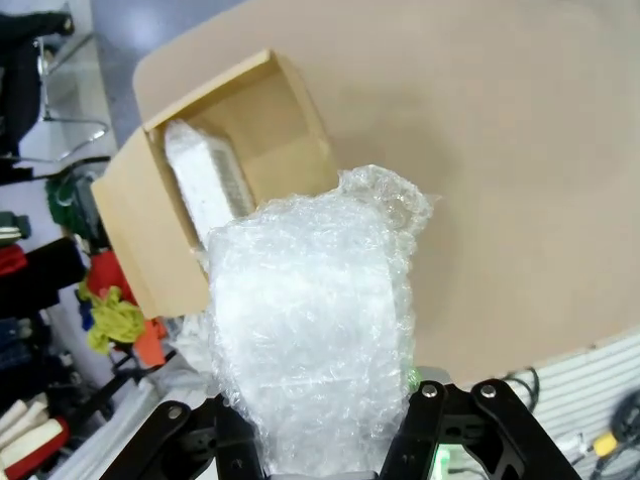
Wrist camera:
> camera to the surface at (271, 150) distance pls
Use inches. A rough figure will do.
18
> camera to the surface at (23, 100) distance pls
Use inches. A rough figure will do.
45
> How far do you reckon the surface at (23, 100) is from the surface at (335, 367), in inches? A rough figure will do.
71
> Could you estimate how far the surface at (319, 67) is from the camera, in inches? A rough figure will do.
16
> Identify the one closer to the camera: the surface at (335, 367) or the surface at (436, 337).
surface at (335, 367)
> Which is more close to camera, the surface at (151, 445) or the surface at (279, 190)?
surface at (151, 445)
